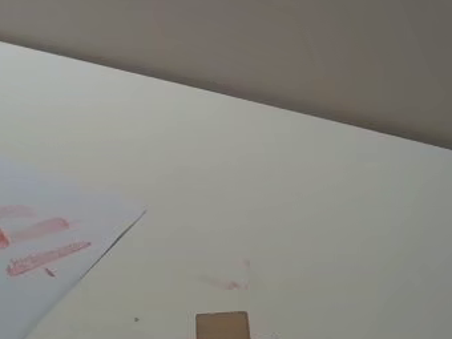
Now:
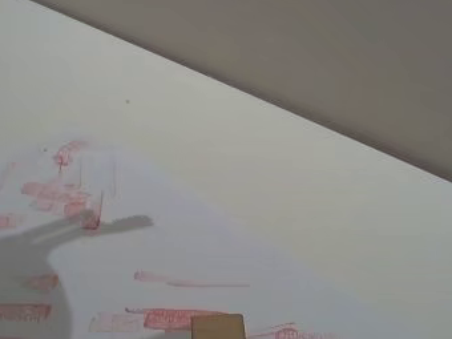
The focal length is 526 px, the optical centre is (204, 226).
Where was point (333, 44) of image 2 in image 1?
out of view
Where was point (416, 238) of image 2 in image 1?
[113, 123]
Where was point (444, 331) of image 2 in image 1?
[120, 184]
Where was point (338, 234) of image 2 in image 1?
[42, 132]
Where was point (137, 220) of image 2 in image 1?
out of view
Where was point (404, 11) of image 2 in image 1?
out of view
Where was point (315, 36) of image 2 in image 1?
out of view
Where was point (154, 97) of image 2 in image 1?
out of view
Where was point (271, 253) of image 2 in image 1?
out of view
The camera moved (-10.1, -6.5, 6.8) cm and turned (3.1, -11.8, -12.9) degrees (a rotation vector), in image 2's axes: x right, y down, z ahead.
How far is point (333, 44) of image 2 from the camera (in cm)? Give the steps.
Same point in image 1: out of view, so can't triangulate
Depth by eye ~ 38.9 cm
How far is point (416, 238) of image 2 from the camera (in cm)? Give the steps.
Same point in image 1: (113, 123)
Lens distortion: small
Corrected for the turn = (113, 123) rotated by (-3.1, 11.8, 12.9) degrees = (243, 148)
Shift in x = 243 - 416 = -173 px
Pixels from centre = 243 - 204 = 39 px
Depth = (focal length * move right - pixels from centre * move ahead) / shift = (526 * (-10.1) - 39 * 6.8) / (-173) = (-5312.6 - 265.2) / (-173) = -5577.8 / (-173) = 32.2 cm
